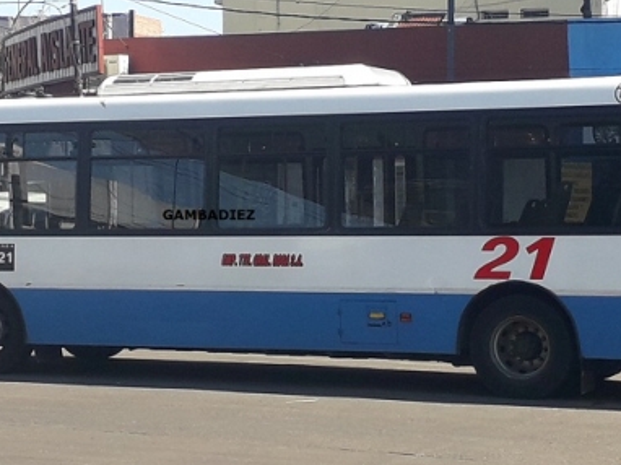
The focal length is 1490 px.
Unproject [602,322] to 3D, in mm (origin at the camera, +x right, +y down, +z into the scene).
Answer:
(2597, 803, 13162)

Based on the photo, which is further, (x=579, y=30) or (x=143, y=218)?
(x=579, y=30)

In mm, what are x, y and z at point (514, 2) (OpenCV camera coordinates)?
(6985, -7877, 50526)

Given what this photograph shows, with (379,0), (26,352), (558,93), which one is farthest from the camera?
(379,0)

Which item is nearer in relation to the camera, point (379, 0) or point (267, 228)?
point (267, 228)

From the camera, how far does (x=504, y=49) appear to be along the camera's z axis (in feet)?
97.6

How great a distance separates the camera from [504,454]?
35.0ft

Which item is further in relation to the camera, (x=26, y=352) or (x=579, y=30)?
(x=579, y=30)

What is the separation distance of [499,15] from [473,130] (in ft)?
120

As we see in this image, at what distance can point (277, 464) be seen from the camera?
10447 millimetres

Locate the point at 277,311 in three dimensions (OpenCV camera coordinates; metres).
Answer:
(-0.33, 0.77, 14.61)

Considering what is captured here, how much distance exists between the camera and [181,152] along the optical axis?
1509 centimetres

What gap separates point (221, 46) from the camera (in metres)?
32.8

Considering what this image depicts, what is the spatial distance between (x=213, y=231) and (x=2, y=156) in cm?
271

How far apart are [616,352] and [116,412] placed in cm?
447

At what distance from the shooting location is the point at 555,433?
457 inches

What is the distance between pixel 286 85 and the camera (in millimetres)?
15206

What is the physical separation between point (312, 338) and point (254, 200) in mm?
1521

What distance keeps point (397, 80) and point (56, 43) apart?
71.8 ft

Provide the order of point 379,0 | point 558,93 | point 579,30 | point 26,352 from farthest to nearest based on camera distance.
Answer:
point 379,0 → point 579,30 → point 26,352 → point 558,93

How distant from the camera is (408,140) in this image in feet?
46.2

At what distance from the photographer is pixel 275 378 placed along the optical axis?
15.8 meters

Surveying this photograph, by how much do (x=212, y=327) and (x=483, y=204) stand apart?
312 centimetres
